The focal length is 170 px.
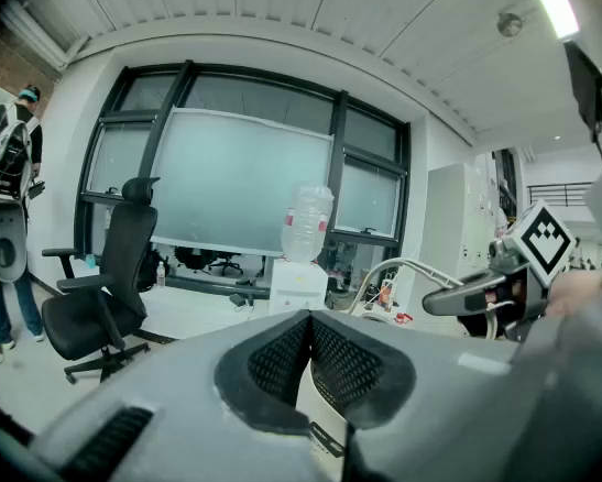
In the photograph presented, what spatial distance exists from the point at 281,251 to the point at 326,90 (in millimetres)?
1779

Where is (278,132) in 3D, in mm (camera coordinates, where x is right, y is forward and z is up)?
(-217, 1380, 1016)

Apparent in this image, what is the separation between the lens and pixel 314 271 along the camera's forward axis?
36.27 inches

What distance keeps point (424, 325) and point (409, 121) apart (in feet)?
7.62

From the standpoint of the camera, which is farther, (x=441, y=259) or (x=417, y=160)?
(x=417, y=160)

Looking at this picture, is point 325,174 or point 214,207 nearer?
point 214,207

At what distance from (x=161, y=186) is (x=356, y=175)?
6.120 feet

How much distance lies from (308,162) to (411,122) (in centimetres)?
151.0

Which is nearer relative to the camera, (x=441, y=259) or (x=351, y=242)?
(x=441, y=259)

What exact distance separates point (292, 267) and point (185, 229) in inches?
42.75

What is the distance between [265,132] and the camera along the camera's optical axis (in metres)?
1.36

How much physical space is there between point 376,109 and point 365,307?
2212mm

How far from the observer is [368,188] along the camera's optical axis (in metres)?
1.61

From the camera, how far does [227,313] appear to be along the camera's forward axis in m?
1.14

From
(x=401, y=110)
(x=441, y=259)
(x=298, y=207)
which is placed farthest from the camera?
(x=401, y=110)

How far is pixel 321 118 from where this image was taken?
4.925ft

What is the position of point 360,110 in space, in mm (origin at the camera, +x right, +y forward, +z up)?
(685, 1554, 1530)

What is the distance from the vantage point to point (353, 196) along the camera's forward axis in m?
1.58

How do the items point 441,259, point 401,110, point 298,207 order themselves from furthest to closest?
1. point 401,110
2. point 441,259
3. point 298,207

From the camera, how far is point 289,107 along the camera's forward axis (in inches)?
55.70

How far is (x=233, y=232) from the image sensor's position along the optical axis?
1.42 meters

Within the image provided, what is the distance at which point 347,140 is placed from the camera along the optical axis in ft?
5.12

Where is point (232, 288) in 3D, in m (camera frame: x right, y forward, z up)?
(-0.629, 1.464, -0.444)
